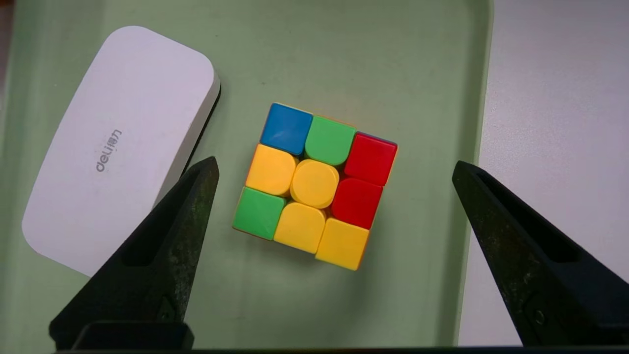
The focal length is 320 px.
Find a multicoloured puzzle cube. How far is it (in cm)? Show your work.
Location: (315, 185)
Opposite edges: (251, 164), (377, 206)
Span in pixels = √((377 - 251)² + (206 - 164)²) = 133 px
True span ≈ 5.4 cm
Depth = focal length · true span / span in pixels = 320 · 5.4 / 133 = 13.0 cm
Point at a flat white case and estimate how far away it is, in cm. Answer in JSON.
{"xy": [117, 147], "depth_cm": 15.6}
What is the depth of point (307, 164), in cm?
12.9
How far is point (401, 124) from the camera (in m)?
0.184
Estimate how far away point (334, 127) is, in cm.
12.9
